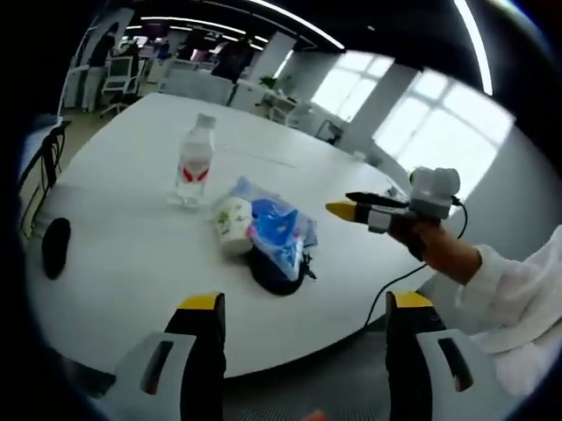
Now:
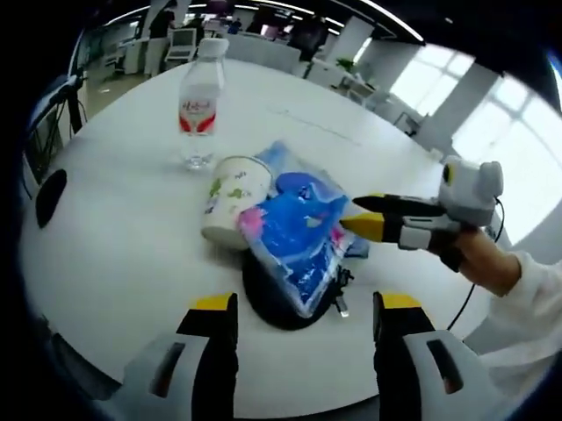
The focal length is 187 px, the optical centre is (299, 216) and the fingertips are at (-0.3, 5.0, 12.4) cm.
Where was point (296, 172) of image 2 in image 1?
[258, 199]
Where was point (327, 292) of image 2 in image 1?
[300, 268]
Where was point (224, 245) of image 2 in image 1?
[234, 252]
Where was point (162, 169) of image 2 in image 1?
[158, 210]
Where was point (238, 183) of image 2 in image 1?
[238, 212]
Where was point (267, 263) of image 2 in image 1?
[268, 252]
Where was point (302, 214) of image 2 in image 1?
[274, 225]
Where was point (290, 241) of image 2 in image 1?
[274, 240]
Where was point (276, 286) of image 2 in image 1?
[273, 266]
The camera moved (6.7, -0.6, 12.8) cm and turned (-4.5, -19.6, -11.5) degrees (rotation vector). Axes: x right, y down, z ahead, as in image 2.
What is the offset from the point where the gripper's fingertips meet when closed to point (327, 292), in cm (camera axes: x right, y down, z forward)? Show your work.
In image 1: (300, 268)
Lens distortion: too large to triangulate
Depth by eye ~ 19.0 cm
Right of the camera ~ 3.1 cm
Down from the camera ~ 8.3 cm
Offset = (right, down, depth) - fingertips = (3.1, 8.3, 19.0) - (-0.3, 5.0, 12.4) = (3.4, 3.3, 6.6) cm
Would the fingertips close on that exact spot? no
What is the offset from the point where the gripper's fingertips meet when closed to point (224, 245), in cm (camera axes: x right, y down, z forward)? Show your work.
In image 1: (234, 252)
Lens distortion: small
With the camera's turn undone = (234, 252) rotated by (4.5, 19.6, 11.5) degrees = (296, 229)
Parallax in x = 296 - 224 = 72 px
Pixels from centre = 296 - 299 = -3 px
Depth = (focal length * move right - pixels from centre * move ahead) / parallax = (187 * 6.7 - (-3) * 12.8) / 72 = (1252.9 - (-38.4)) / 72 = 1291.3 / 72 = 17.9 cm
Right of the camera ~ -7.8 cm
Down from the camera ~ 3.0 cm
Offset = (right, down, depth) - fingertips = (-7.8, 3.0, 17.9) - (-0.3, 5.0, 12.4) = (-7.5, -2.0, 5.5) cm
Would the fingertips close on that exact spot? no
